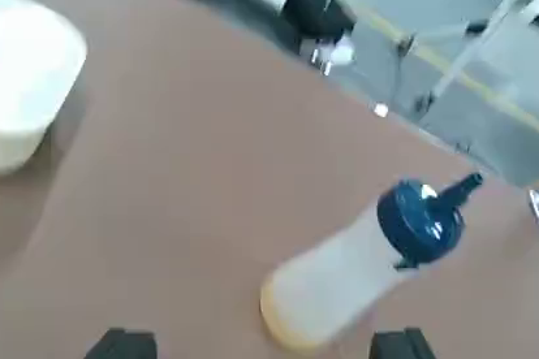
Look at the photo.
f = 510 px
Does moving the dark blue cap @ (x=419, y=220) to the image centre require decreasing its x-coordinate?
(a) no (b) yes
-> (b)
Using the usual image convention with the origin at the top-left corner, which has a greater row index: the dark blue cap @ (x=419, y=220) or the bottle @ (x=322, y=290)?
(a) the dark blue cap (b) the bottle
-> (b)
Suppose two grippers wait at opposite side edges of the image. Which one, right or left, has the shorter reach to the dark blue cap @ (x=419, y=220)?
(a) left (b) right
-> (b)
